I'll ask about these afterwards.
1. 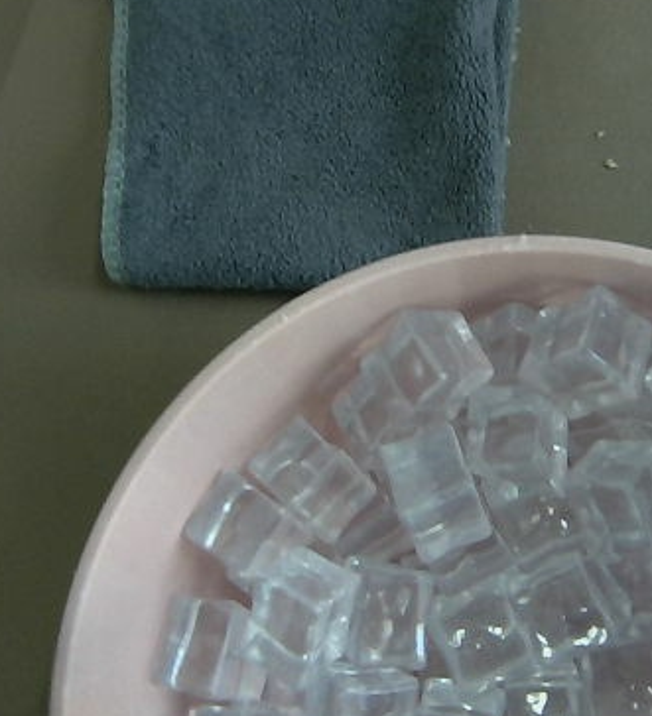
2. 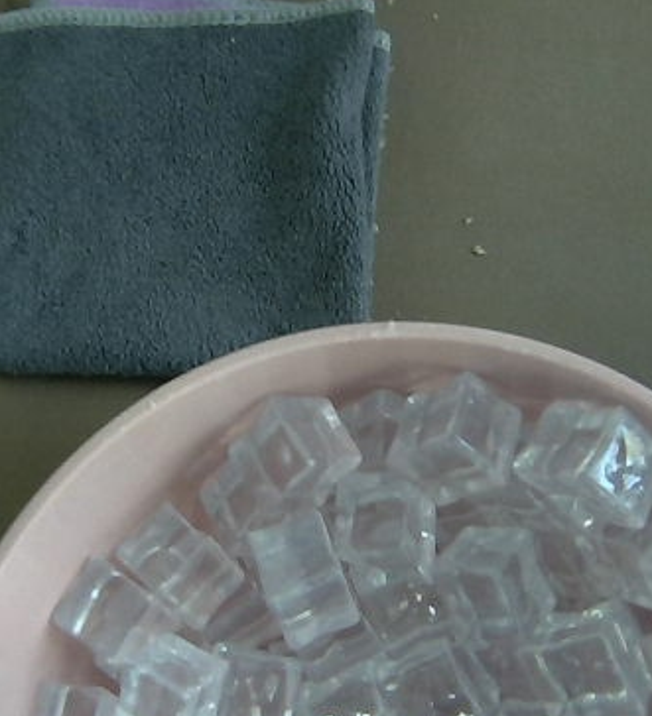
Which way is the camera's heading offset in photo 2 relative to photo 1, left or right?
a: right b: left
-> a
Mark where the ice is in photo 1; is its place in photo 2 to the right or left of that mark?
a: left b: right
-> a
